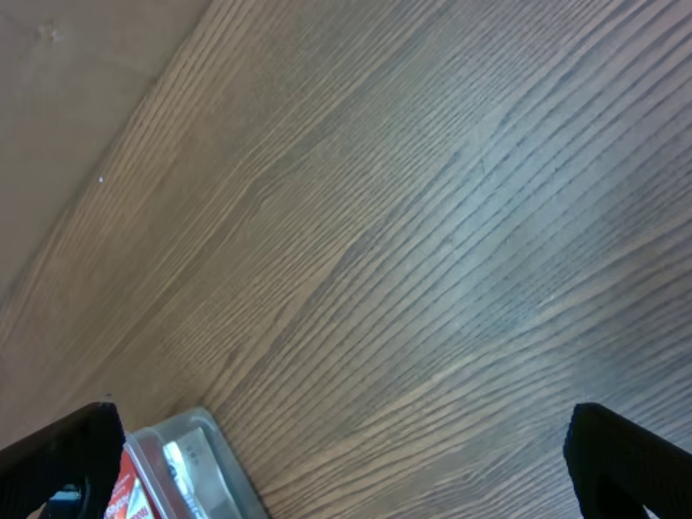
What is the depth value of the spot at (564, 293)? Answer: The estimated depth of the spot at (564, 293) from the camera is 31.5cm.
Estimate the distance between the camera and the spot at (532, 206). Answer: The range from the camera to the spot at (532, 206) is 31.9cm.
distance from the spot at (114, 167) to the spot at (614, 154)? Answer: Measured in 3D, the distance from the spot at (114, 167) to the spot at (614, 154) is 45.5cm.
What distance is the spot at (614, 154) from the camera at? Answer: Relative to the camera, the spot at (614, 154) sits at a depth of 29.6cm.
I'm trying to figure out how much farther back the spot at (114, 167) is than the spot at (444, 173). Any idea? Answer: The front-to-back separation from the spot at (444, 173) back to the spot at (114, 167) is 14.4cm.
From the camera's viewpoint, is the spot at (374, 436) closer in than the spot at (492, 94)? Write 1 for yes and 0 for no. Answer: 0
